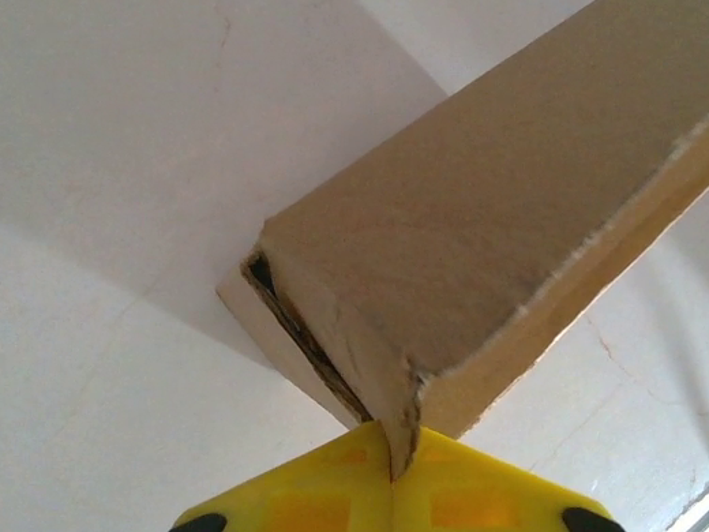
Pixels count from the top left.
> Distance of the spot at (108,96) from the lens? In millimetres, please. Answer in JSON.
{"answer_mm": 226}
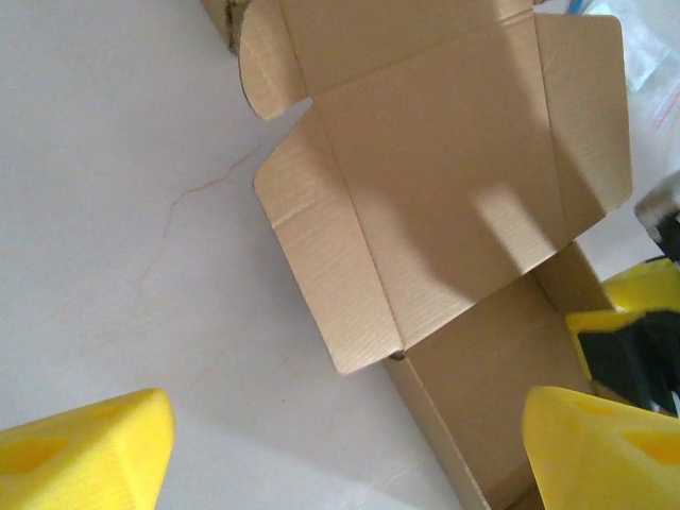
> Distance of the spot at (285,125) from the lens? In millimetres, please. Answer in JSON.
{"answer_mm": 306}
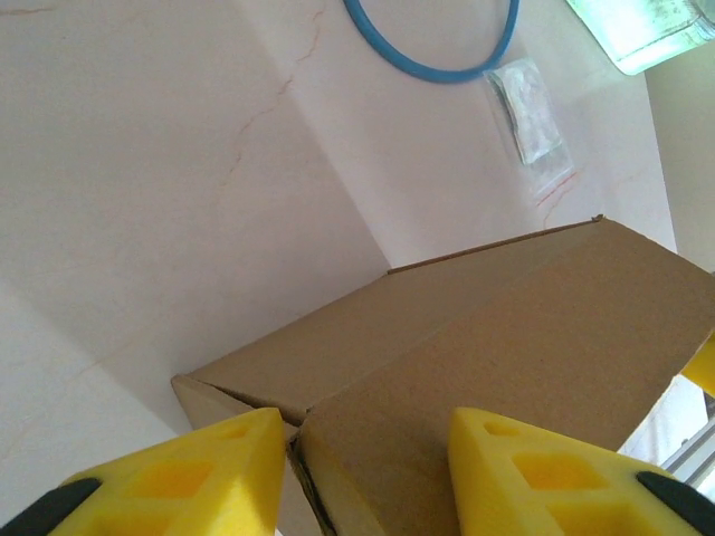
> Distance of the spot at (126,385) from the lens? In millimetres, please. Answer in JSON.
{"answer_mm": 209}
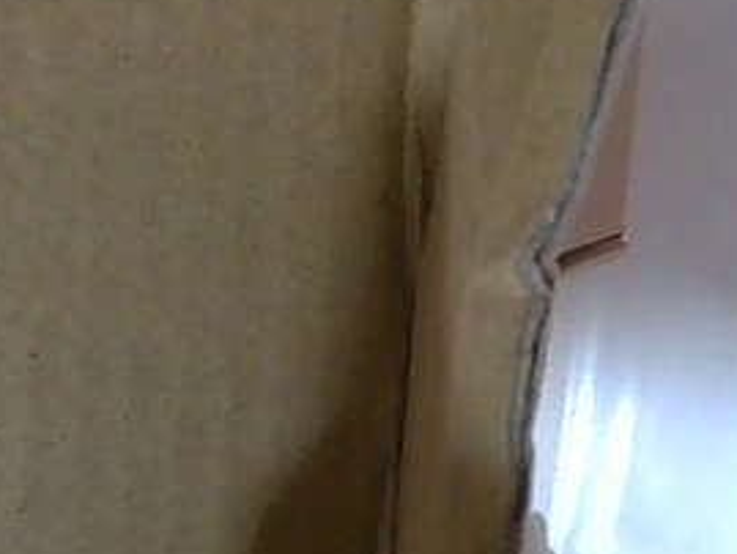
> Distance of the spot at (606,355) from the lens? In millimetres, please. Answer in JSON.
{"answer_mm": 457}
